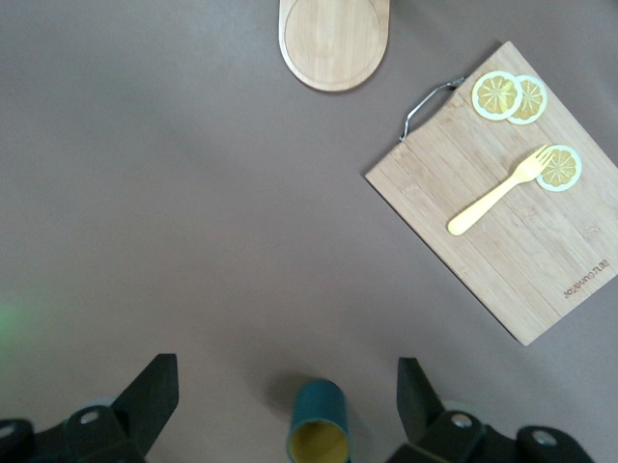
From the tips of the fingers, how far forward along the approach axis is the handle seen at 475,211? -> 13.0 inches.
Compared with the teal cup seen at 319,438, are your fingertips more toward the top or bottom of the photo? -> Top.
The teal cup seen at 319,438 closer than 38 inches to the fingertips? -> Yes.
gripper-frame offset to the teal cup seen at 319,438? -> Right: 0.8 inches; down: 10.0 inches; forward: 13.3 inches.
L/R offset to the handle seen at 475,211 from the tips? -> Right: 8.8 inches.
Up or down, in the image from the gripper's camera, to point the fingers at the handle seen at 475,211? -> Up.
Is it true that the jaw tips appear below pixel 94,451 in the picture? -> No.
